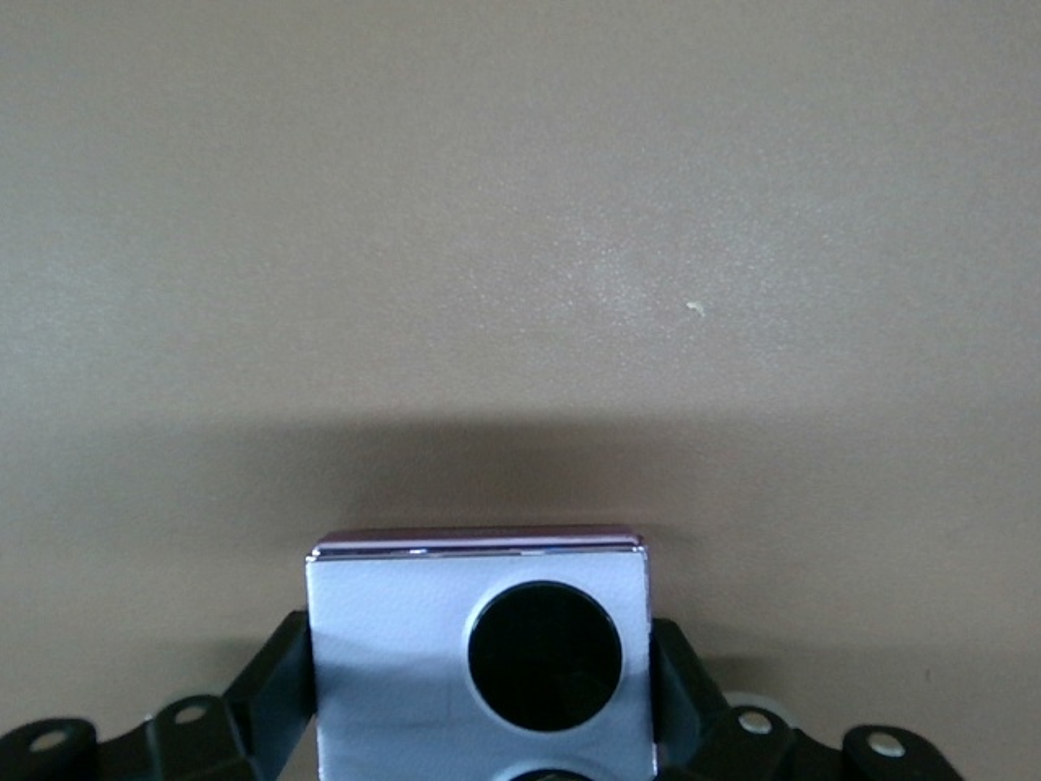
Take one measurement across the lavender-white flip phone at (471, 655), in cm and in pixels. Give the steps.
Real span: about 7.1 cm
Endpoints: (313, 657), (648, 653)
Span in the image = sqrt((648 - 313)^2 + (657 - 653)^2) = 335 px
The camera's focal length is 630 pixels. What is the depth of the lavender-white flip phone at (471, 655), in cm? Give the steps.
Depth = focal length * real span / span in the image = 630 * 7.1 / 335 = 13.4 cm
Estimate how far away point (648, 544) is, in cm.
14.3
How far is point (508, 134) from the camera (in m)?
0.143
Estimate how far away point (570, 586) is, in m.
0.130
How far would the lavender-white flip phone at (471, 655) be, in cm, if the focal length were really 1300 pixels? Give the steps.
Depth = focal length * real span / span in the image = 1300 * 7.1 / 335 = 27.6 cm
